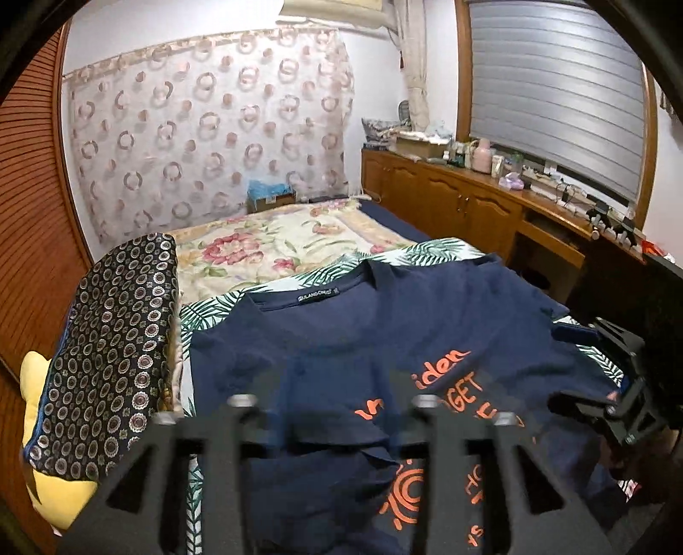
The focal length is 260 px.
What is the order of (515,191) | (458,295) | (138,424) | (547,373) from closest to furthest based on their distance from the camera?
(138,424) → (547,373) → (458,295) → (515,191)

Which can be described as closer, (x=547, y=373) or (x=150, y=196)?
(x=547, y=373)

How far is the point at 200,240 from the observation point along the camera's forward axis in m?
1.115

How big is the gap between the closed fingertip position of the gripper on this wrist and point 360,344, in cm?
16.5

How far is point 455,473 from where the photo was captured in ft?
0.153

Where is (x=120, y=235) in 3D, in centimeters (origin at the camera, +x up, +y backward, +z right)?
(39.8, -150.8, -164.1)

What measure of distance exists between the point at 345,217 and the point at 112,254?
1.159m

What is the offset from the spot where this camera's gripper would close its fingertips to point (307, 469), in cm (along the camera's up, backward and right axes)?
(-10.9, -4.1, -2.0)

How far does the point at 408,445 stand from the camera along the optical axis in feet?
0.201

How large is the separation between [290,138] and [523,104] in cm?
174.3

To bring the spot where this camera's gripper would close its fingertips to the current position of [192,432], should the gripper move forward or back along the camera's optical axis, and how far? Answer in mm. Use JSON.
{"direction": "back", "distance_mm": 68}

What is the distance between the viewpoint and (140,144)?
126.2 centimetres

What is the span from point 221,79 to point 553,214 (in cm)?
219.9

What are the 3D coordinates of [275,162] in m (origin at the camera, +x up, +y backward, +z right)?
(0.963, -1.839, -0.450)

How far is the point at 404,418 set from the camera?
71mm

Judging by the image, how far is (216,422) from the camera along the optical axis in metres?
0.066

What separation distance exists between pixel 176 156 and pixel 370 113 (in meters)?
1.634

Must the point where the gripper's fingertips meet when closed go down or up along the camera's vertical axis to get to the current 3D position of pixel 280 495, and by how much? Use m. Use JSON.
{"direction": "down", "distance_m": 0.121}

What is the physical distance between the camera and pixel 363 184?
7.503ft

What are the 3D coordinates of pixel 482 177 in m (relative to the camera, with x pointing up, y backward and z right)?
(0.680, -1.345, 0.922)

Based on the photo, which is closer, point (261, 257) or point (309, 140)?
point (261, 257)

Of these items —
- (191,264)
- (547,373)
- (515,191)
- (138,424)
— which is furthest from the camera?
(515,191)

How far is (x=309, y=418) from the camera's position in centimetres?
21.1

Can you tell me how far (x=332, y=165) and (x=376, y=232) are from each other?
1.158 m

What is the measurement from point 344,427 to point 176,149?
1.987 m

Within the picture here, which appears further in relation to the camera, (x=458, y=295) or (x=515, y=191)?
(x=515, y=191)

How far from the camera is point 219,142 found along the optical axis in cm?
156.5
